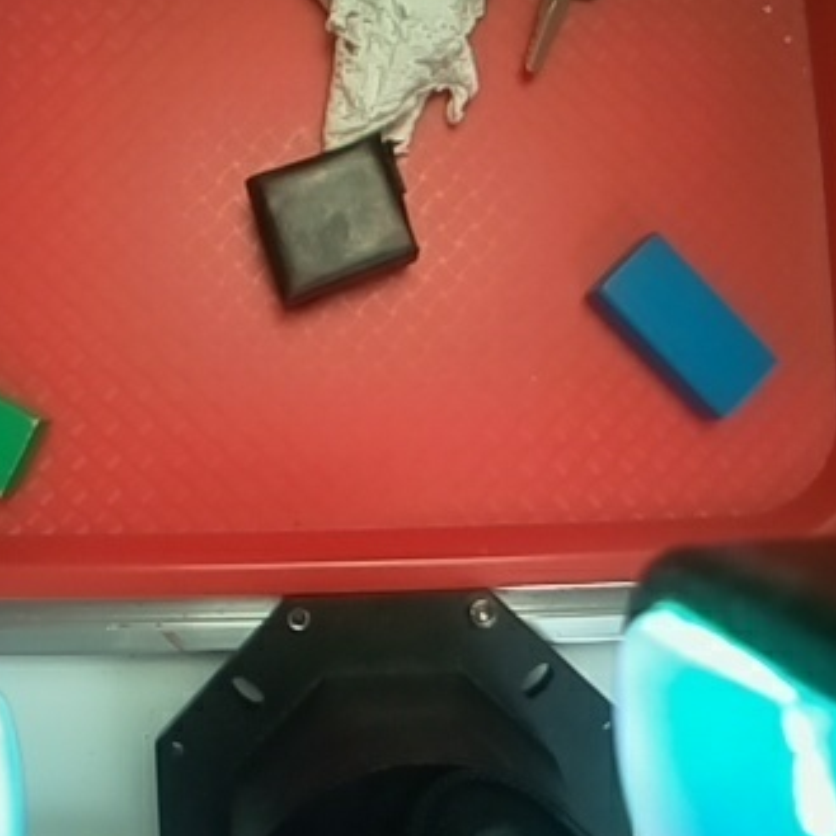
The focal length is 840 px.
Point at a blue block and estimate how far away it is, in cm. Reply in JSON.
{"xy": [684, 323], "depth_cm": 27.1}
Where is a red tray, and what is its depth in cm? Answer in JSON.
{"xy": [293, 532], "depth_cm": 27.5}
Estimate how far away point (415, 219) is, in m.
0.280
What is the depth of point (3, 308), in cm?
27.6
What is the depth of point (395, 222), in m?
0.257
